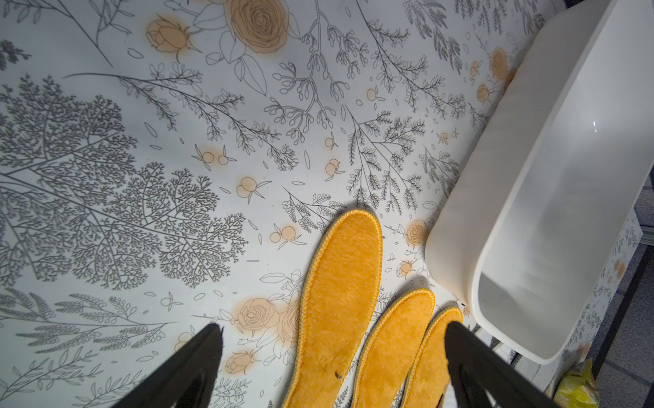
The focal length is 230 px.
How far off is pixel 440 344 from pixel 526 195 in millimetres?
221

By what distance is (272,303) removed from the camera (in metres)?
0.191

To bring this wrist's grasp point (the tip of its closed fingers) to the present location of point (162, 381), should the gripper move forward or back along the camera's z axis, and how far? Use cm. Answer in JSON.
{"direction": "back", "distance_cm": 2.8}

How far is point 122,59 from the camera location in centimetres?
12.9

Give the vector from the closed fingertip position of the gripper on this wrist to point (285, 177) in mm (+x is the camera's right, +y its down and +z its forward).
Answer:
(-35, -69, 82)

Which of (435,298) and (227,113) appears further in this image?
(435,298)

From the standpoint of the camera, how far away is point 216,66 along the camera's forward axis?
147mm

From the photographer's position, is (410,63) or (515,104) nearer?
(410,63)

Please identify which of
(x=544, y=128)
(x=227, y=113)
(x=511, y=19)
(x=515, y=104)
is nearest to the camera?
(x=227, y=113)

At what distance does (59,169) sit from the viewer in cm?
12.5

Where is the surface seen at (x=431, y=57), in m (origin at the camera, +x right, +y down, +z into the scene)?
(0.095, -0.128, 0.216)

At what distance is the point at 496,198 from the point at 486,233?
31 millimetres

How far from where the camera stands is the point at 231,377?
18.7cm

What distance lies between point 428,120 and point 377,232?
0.378ft

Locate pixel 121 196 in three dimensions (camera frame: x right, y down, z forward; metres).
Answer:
(-0.126, -0.004, 0.138)

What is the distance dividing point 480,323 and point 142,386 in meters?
0.229

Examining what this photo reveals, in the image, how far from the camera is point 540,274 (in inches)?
13.04

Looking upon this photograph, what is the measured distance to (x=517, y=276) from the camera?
1.106ft

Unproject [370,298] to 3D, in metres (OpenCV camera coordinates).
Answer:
(0.040, 0.089, 0.227)

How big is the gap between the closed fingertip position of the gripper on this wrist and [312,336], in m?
0.123

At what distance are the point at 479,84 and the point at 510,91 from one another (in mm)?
35

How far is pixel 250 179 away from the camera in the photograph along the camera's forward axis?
0.167m

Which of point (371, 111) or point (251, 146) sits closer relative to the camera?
point (251, 146)

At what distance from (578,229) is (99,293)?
52.6 cm

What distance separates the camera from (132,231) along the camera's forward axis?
14.3cm

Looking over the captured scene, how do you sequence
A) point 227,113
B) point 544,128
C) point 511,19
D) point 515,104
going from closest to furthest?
point 227,113
point 544,128
point 515,104
point 511,19

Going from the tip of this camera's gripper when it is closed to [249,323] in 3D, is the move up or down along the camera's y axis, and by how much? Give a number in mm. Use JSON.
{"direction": "down", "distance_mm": 41}
